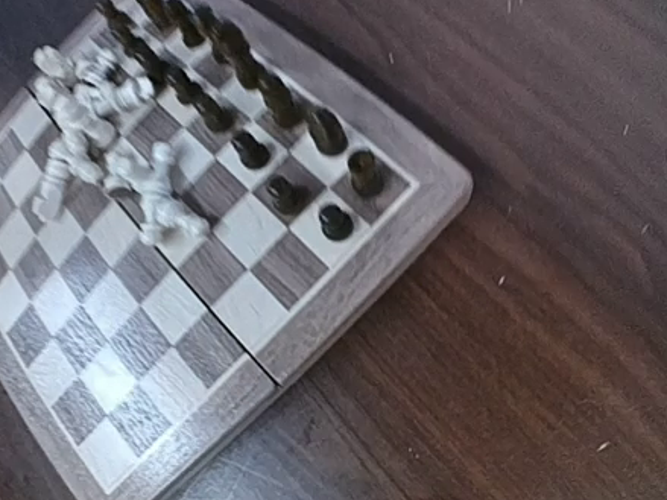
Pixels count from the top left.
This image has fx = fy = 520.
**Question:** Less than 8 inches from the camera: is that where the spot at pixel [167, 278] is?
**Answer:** no

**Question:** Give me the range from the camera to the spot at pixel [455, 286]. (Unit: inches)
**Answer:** 10.6 inches

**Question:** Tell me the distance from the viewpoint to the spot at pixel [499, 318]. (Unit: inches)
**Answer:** 10.3 inches

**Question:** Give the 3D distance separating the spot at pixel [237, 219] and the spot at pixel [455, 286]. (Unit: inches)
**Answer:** 4.7 inches

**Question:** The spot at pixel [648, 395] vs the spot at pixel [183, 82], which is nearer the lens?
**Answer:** the spot at pixel [648, 395]

